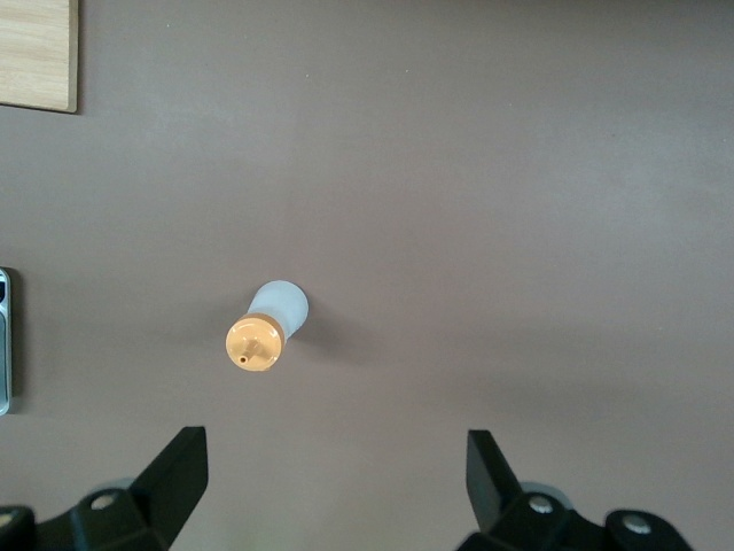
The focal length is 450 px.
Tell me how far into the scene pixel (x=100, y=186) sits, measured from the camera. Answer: The distance from the camera to pixel (x=100, y=186) comes out to 21.9 in.
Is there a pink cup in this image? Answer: No
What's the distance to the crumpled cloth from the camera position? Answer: I can't find the crumpled cloth in this picture.
